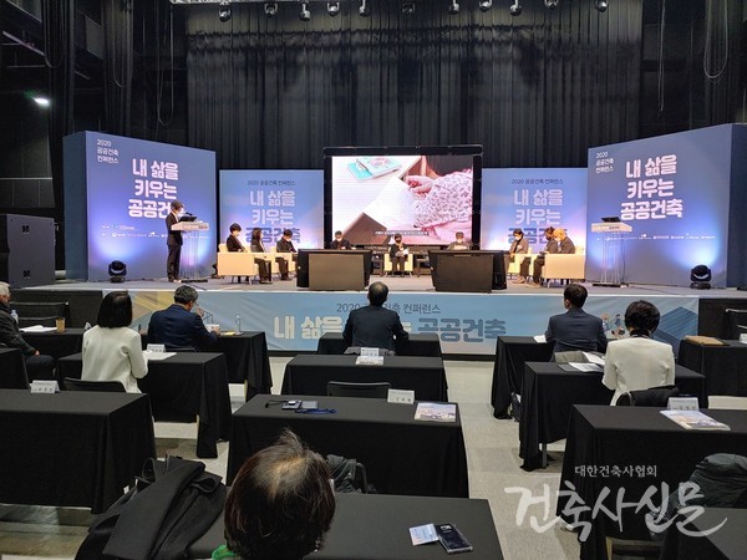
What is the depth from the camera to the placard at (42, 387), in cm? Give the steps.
Opposite edges: (30, 386), (58, 386)
Actual size across the view: about 17.8 cm
Apparent size = 58 - 30 = 28 px
Focal length: about 540 px
Depth = focal length * actual size / apparent size = 540 * 17.8 / 28 = 343.3 cm
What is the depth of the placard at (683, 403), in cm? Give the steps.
Opposite edges: (667, 403), (699, 404)
Actual size across the view: about 18.4 cm
Apparent size = sqrt((699 - 667)^2 + (404 - 403)^2) = 32 px
Depth = focal length * actual size / apparent size = 540 * 18.4 / 32 = 310.5 cm
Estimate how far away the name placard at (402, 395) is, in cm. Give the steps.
Opposite edges: (387, 395), (414, 397)
Actual size across the view: about 16.7 cm
Apparent size = sqrt((414 - 387)^2 + (397 - 395)^2) = 27 px
Depth = focal length * actual size / apparent size = 540 * 16.7 / 27 = 334.0 cm
